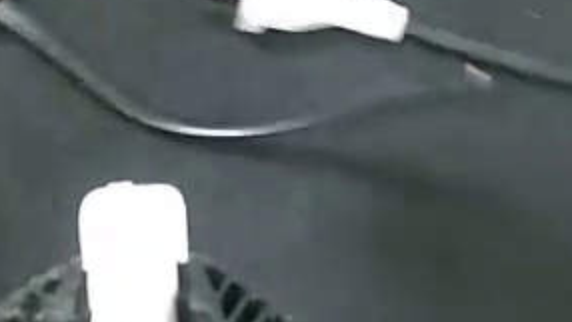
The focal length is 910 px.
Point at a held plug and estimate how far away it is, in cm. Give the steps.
Location: (129, 243)
Endpoints: (87, 288), (179, 283)
Apparent span = sqrt((179 - 87)^2 + (288 - 283)^2) = 92 px
Real span ≈ 1.3 cm
Depth = focal length * real span / apparent span = 910 * 1.3 / 92 = 12.9 cm
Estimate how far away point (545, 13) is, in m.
0.234
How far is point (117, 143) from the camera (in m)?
0.224
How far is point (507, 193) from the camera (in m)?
0.224
